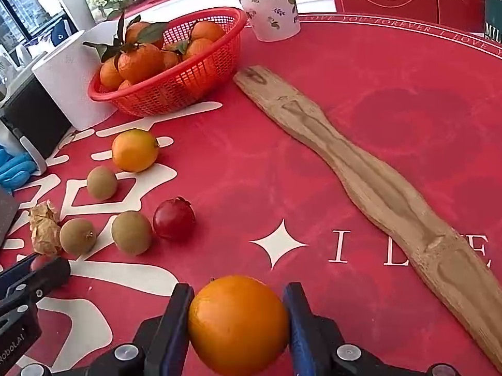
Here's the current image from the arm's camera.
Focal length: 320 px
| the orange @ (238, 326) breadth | 3.3 centimetres |
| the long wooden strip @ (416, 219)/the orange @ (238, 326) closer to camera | the orange |
